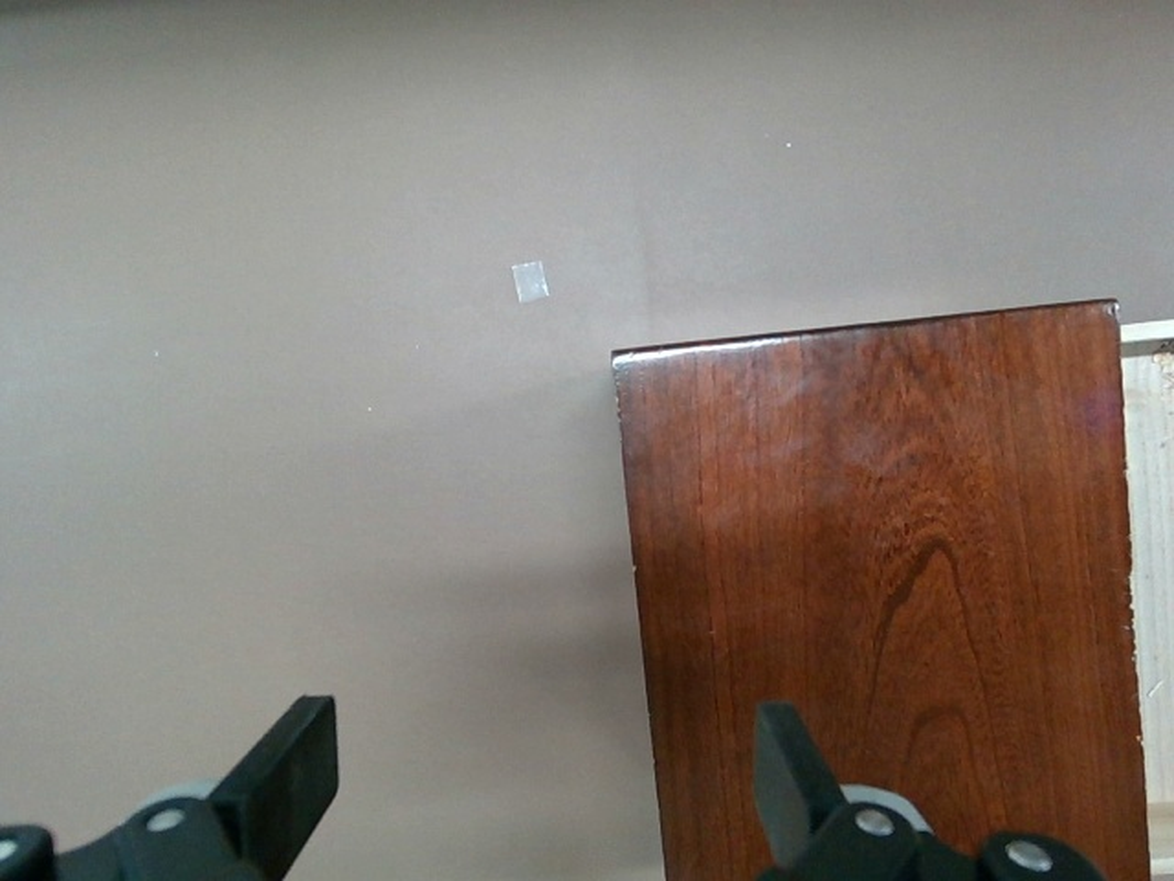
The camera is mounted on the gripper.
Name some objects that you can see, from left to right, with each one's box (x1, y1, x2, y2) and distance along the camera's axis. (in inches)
- small clear tape piece: [512, 261, 550, 305]; 22.2 in
- brown wooden board: [613, 303, 1148, 881]; 14.3 in

